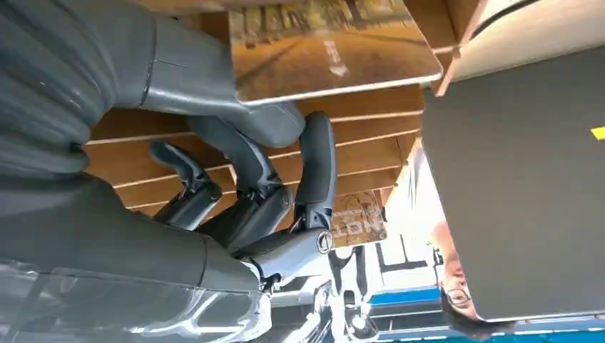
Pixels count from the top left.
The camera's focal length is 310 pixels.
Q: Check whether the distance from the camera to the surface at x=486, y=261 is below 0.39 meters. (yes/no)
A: yes
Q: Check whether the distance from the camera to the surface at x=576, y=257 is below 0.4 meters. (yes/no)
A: yes
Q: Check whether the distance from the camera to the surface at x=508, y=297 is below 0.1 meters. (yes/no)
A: no
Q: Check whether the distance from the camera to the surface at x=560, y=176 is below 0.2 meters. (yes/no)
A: no
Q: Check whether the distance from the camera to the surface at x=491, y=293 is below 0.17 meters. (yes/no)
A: no
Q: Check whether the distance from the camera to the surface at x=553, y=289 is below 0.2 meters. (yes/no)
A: no
